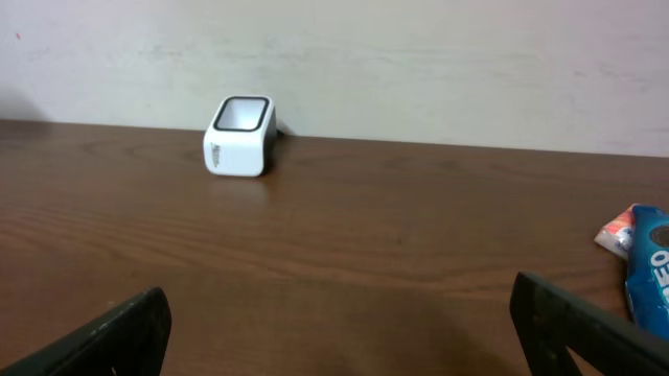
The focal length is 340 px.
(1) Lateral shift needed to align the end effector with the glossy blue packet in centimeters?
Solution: right 27.0 centimeters
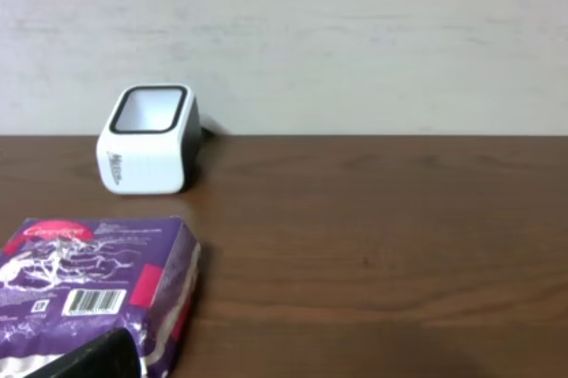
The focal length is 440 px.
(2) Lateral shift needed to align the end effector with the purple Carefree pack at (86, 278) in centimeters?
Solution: left 16.4 centimeters
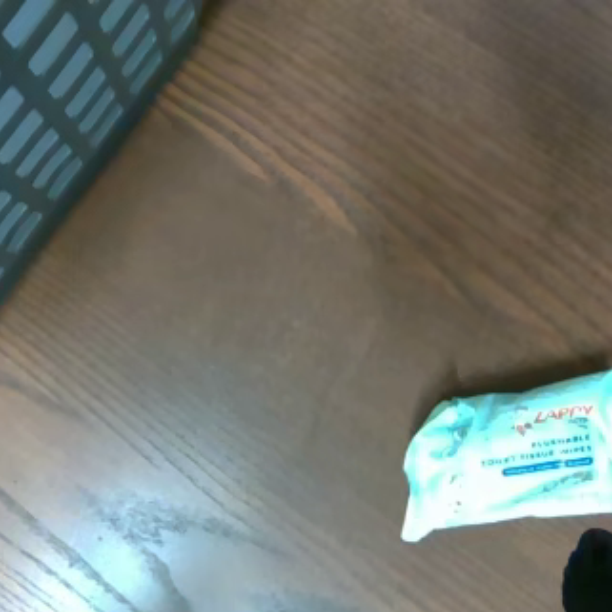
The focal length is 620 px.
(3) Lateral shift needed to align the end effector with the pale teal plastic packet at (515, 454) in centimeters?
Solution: right 13.6 centimeters
